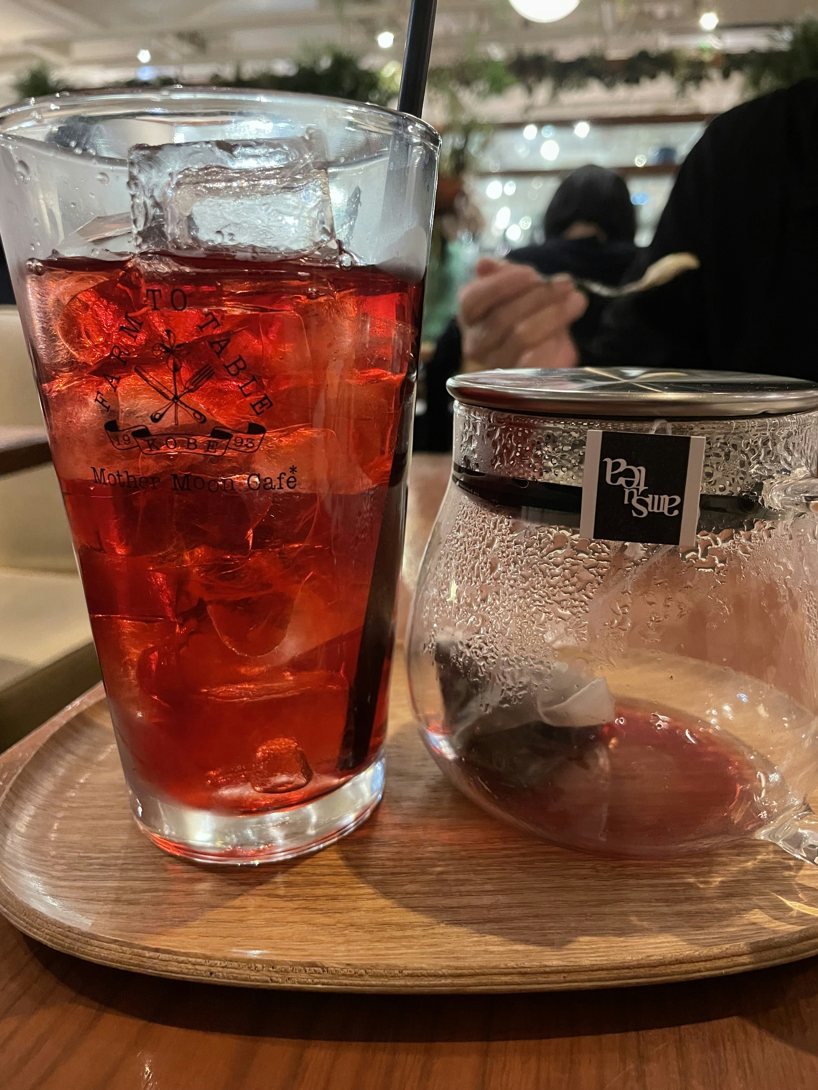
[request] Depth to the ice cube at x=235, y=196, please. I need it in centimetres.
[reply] Somewhere near 21.5 centimetres.
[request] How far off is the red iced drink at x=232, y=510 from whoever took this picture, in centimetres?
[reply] 22.0 centimetres, roughly.
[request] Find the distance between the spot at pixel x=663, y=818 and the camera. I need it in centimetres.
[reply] Looks like 22.4 centimetres.
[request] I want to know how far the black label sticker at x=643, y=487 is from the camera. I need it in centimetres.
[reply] Depth: 21.3 centimetres.
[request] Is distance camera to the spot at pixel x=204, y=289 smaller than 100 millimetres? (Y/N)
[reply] N
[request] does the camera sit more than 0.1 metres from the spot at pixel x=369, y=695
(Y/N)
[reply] Y
